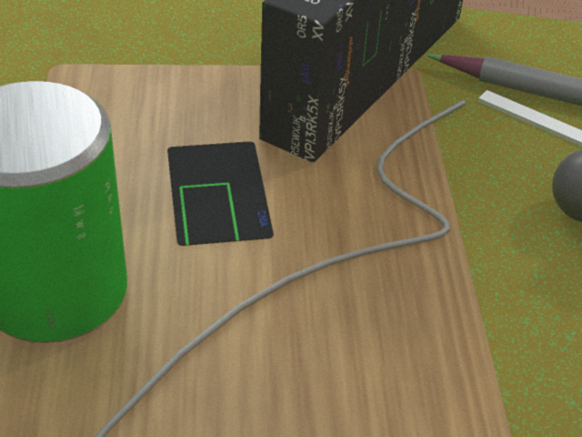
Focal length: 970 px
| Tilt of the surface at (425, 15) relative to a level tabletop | 90° |
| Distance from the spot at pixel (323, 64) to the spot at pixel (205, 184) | 3.9 in |
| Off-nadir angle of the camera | 47° |
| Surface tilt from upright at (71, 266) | 0° |
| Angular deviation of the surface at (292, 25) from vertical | 0° |
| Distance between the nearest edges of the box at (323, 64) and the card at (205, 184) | 0.2 in |
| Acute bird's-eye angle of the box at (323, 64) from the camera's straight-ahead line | 31° |
